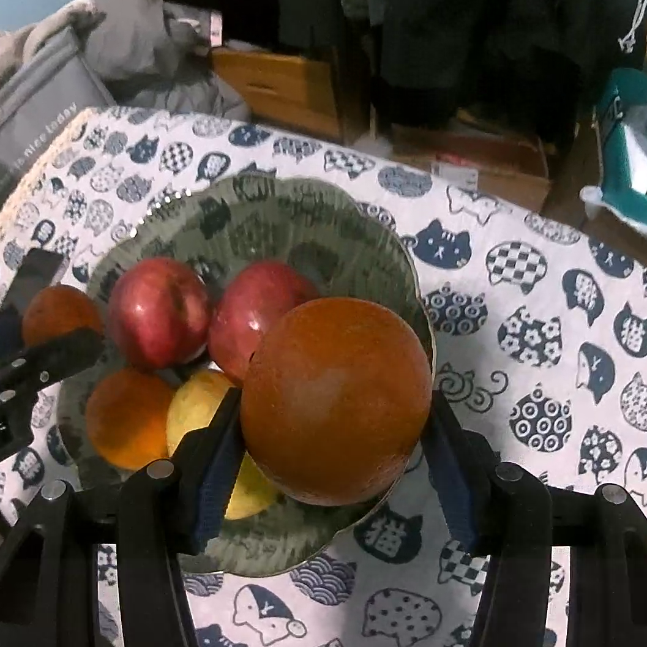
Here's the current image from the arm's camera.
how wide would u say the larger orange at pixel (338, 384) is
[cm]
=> About 4.8 cm.
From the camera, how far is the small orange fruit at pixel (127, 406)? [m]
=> About 0.184 m.
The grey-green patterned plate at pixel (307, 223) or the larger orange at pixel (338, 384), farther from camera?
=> The grey-green patterned plate.
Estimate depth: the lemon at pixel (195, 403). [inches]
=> About 6.8 in.
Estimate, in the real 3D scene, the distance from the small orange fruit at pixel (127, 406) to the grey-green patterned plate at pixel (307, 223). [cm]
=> About 17.3 cm.
